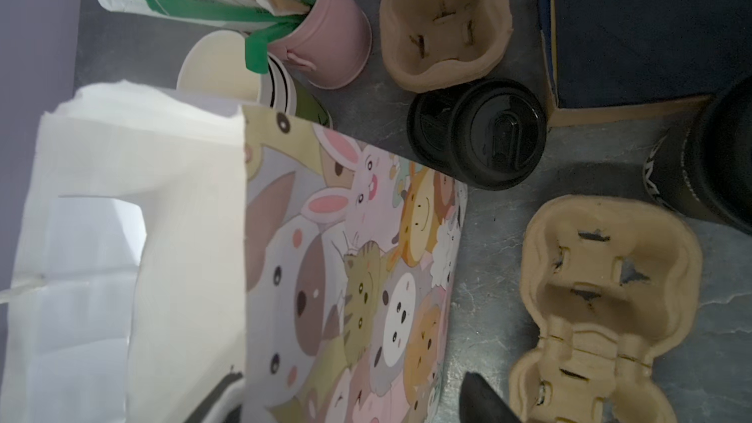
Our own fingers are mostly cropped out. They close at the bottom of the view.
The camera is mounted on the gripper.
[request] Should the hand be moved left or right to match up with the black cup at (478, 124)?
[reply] Right
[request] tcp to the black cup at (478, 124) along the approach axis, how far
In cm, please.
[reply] 21.2 centimeters
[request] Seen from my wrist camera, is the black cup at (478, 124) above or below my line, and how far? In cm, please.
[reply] 1.8 centimeters up
